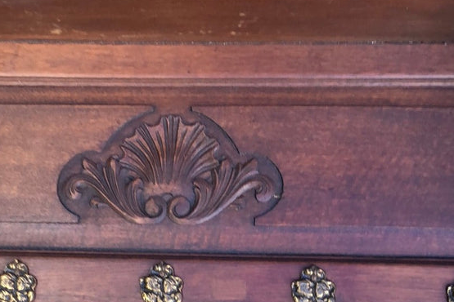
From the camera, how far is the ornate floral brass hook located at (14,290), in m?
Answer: About 0.886 m.
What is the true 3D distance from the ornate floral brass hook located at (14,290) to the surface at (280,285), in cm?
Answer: About 25.7 cm.
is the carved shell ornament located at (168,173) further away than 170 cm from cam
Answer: No.
